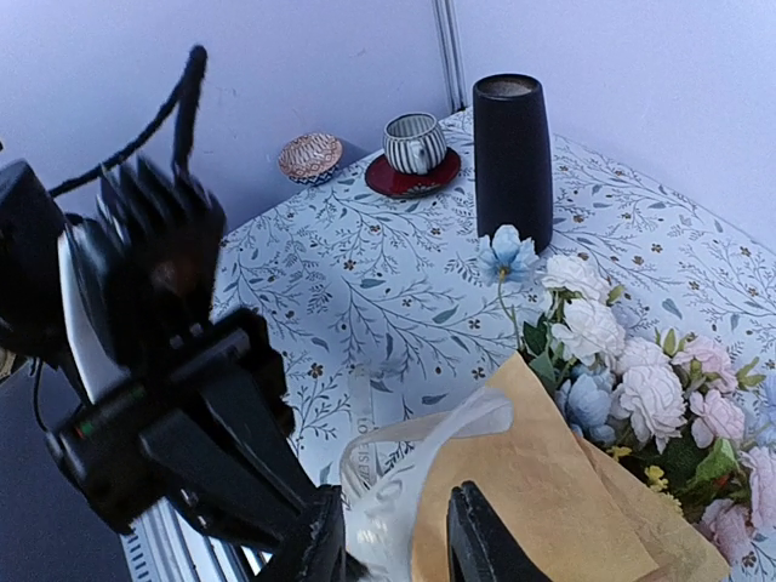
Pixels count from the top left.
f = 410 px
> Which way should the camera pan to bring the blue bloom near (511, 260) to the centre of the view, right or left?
right
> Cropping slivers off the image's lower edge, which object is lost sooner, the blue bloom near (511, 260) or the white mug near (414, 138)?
the blue bloom
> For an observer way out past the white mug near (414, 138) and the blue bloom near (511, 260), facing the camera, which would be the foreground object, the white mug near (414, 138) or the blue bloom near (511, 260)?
the white mug
